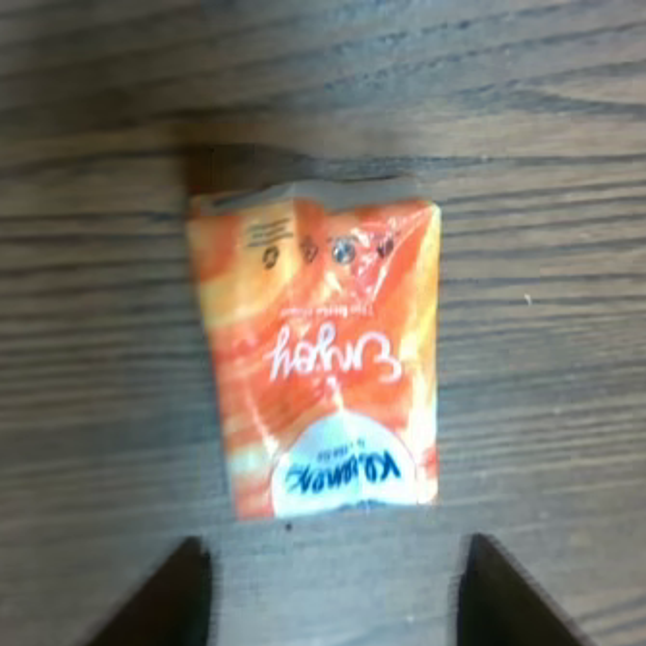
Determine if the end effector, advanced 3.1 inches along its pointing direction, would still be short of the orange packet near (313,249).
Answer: No
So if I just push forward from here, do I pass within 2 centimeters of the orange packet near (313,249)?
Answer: No
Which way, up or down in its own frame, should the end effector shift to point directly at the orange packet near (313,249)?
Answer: Up
